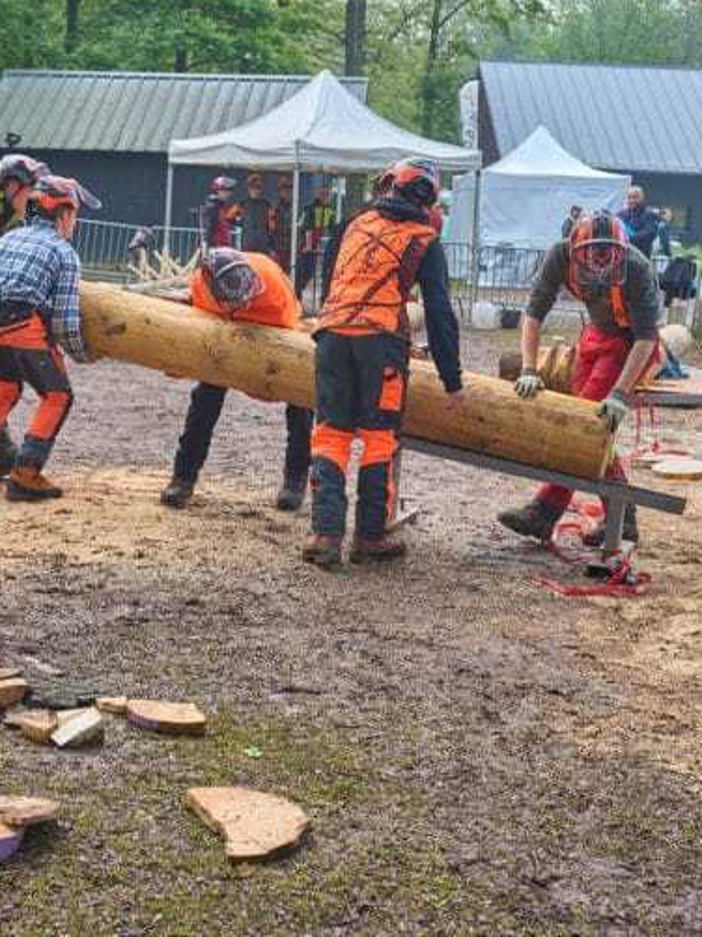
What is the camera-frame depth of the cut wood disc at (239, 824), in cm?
392.4
